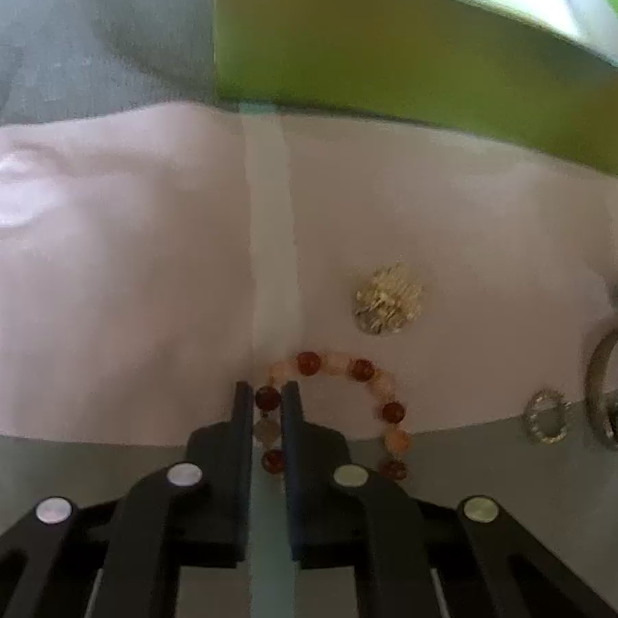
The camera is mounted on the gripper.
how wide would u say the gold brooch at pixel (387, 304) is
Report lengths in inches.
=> 1.0 in
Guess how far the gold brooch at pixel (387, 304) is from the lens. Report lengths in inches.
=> 5.3 in
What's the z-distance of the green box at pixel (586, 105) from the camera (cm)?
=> 13.0 cm
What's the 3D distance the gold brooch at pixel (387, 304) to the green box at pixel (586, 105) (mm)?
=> 129 mm
